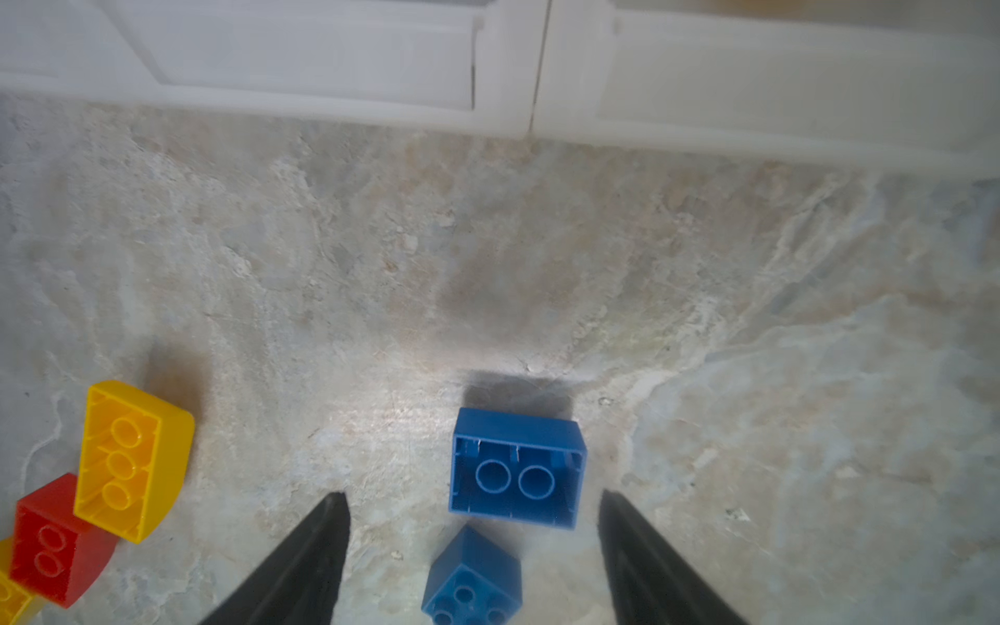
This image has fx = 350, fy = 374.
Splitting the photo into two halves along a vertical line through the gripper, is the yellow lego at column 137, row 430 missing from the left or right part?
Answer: right
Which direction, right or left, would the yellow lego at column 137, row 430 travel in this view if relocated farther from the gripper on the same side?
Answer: left
